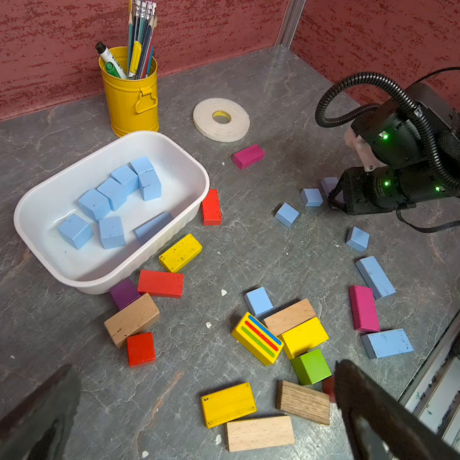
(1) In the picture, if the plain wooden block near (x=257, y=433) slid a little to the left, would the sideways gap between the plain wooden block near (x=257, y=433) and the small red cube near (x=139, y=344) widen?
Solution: no
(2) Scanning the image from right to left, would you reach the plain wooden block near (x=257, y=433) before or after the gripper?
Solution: before
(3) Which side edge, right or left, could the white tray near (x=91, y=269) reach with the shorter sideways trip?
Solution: left
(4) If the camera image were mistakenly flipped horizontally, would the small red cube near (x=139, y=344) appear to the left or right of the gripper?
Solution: right
